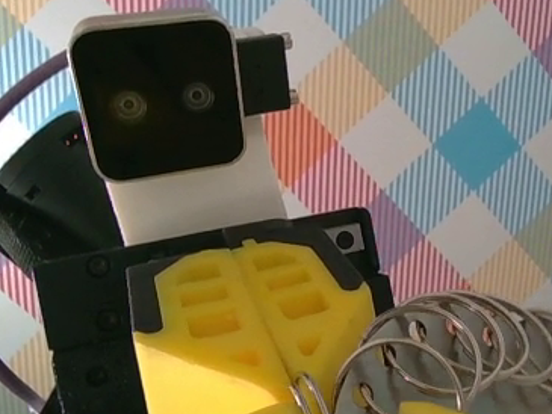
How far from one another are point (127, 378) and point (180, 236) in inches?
1.68

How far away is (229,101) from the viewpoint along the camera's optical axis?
169mm

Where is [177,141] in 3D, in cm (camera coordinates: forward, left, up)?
(17.0, 2.7, 1.8)

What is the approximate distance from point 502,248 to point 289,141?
0.33 metres

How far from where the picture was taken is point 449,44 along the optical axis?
0.73 metres

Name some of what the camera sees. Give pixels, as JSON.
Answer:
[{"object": "keyring", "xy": [514, 346]}]

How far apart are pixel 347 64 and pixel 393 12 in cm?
8.5

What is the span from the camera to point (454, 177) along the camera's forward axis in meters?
0.77

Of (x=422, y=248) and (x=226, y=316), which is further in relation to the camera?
(x=422, y=248)

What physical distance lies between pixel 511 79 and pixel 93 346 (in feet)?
2.31

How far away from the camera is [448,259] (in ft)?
2.59

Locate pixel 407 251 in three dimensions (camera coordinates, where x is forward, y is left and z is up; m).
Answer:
(0.784, -0.177, -0.060)

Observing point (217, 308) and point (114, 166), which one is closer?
point (217, 308)

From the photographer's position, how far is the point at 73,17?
2.338ft

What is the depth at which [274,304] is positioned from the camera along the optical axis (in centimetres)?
12.5

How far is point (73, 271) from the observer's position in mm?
166

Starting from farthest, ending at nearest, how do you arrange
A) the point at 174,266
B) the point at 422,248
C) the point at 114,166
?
the point at 422,248 > the point at 114,166 > the point at 174,266

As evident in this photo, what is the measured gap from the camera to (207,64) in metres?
0.16
